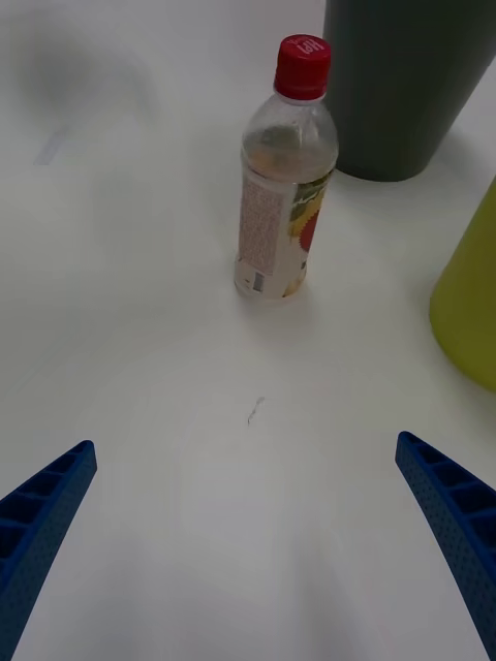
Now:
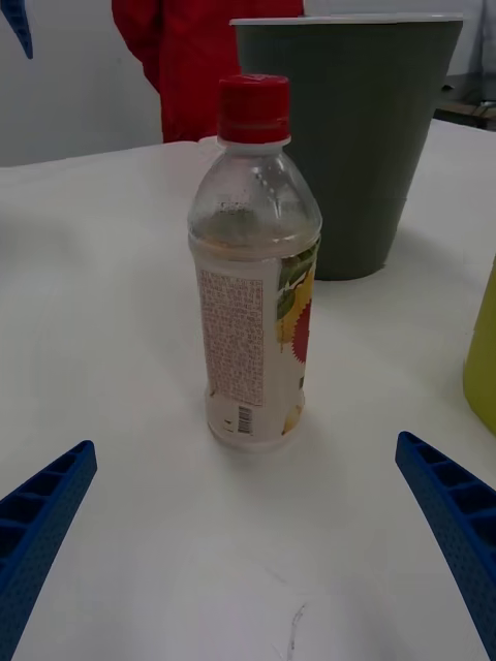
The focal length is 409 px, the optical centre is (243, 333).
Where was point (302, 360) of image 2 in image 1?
[305, 250]
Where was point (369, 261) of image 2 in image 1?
[407, 167]
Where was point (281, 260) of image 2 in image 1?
[298, 184]
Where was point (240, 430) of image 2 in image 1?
[254, 288]
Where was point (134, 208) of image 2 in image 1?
[210, 55]
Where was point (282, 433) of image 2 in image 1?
[283, 296]
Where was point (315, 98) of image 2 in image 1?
[391, 3]
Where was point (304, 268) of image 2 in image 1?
[315, 190]
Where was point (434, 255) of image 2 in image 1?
[474, 170]
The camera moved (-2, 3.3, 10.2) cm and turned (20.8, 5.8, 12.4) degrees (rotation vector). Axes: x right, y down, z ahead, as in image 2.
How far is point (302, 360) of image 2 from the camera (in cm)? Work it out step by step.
In image 1: (305, 250)
Lens distortion: small
Without the rotation = (305, 250) rotated by (-20.8, -5.8, -12.4) degrees = (260, 392)
Parallax in x = 260 - 302 = -42 px
Pixels from centre = 260 - 243 = 17 px
Depth = (focal length * move right - pixels from centre * move ahead) / parallax = (409 * (-2) - 17 * 10.2) / (-42) = (-818 - 173.4) / (-42) = -991.4 / (-42) = 23.6 cm
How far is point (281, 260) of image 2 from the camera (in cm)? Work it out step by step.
In image 1: (298, 184)
Lens distortion: small
Without the rotation = (298, 184) rotated by (-20.8, -5.8, -12.4) degrees = (239, 335)
Parallax in y = 335 - 260 = 75 px
Pixels from centre = 335 - 333 = 2 px
Depth = (focal length * move down - pixels from centre * move ahead) / parallax = (409 * 3.3 - 2 * 10.2) / 75 = (1349.7 - 20.4) / 75 = 1329.3 / 75 = 17.7 cm
